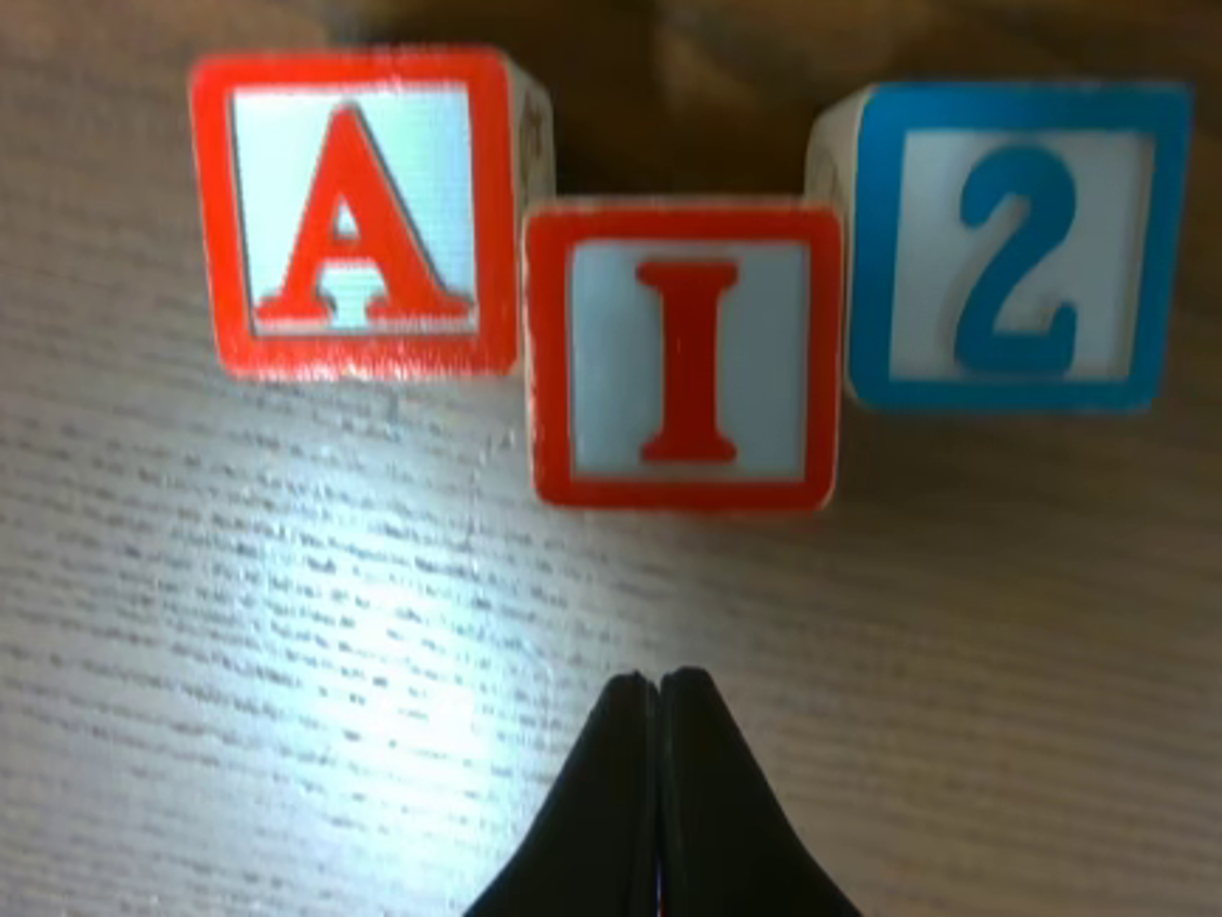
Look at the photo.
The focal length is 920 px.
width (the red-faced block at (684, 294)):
30 millimeters
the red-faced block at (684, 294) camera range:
88 millimeters
